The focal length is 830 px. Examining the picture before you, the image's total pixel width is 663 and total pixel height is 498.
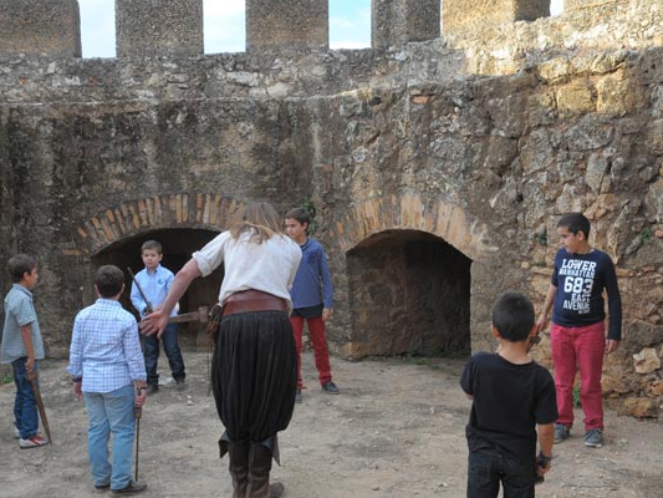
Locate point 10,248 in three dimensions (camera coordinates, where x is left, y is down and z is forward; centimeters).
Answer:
(281, -1, 726)

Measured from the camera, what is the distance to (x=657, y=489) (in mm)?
4149

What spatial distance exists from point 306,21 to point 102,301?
18.6 feet

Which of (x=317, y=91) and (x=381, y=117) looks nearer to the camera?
(x=381, y=117)

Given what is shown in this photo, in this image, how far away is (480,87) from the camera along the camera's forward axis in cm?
606

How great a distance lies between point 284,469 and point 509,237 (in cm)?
248

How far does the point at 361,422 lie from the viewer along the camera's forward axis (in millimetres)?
5394

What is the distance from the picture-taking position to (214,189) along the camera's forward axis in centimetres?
731

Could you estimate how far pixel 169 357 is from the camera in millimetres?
6220

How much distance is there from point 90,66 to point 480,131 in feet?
16.3

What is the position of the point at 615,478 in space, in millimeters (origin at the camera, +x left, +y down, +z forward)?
(-1442, 1167, 4279)

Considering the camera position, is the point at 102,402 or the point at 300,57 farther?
the point at 300,57

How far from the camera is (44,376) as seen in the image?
22.0 feet

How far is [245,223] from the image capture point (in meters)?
3.99

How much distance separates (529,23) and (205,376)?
185 inches

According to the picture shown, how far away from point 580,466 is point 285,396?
66.2 inches

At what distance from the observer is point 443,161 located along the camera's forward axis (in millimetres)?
6324

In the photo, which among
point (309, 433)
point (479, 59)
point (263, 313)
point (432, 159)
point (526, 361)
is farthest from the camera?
point (479, 59)

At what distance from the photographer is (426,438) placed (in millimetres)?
5025

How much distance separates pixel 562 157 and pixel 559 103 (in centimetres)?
36

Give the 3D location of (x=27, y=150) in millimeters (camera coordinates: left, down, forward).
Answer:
(2641, -861, 7216)

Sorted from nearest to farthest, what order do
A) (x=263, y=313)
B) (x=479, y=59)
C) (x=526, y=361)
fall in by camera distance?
(x=526, y=361)
(x=263, y=313)
(x=479, y=59)

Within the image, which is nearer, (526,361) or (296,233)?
(526,361)
